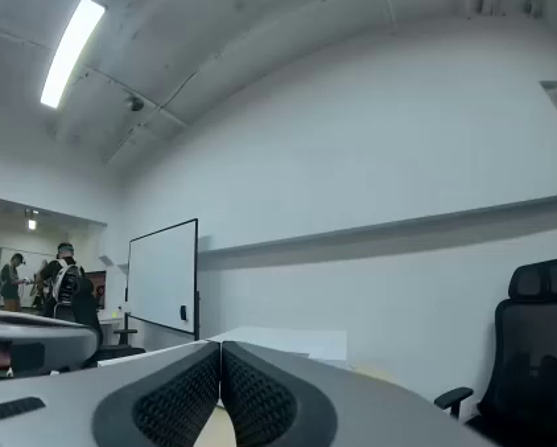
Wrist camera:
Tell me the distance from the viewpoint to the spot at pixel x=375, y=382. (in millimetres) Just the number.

63

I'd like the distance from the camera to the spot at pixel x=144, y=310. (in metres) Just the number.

1.536

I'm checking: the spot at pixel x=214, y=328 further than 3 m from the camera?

no

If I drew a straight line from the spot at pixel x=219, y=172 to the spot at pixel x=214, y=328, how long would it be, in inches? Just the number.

54.1

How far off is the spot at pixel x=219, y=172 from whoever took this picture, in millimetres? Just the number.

1703

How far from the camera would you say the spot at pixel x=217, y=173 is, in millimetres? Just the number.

1714

